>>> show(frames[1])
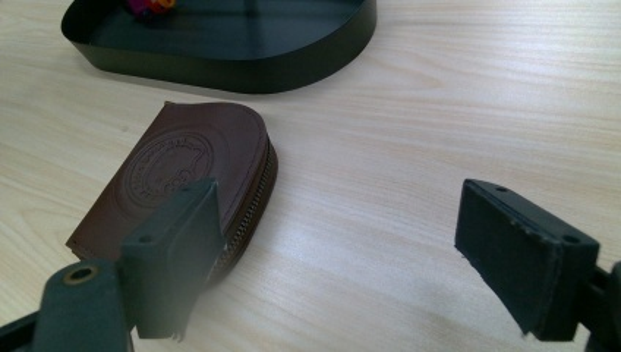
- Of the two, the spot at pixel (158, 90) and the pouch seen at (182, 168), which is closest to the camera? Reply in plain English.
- Pretty sure it's the pouch seen at (182, 168).
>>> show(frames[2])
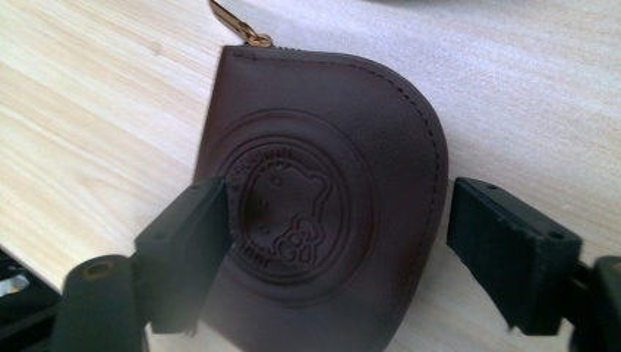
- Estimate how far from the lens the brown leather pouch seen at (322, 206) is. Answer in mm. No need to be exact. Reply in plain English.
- Approximately 100 mm.
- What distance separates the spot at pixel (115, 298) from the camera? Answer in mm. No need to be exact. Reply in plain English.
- Maybe 56 mm.
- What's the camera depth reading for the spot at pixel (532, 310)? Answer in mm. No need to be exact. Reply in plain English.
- It's 66 mm away.
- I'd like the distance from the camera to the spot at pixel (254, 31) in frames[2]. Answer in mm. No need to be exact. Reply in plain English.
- 126 mm, roughly.
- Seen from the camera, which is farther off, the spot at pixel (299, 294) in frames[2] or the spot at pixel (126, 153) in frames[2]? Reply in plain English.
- I'd go with the spot at pixel (126, 153) in frames[2].
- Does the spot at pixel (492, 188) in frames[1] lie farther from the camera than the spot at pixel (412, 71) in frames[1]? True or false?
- False.
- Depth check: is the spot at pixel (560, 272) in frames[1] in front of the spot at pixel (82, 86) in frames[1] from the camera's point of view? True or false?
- True.
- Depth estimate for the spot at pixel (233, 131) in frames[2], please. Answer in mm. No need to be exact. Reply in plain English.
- 106 mm from the camera.
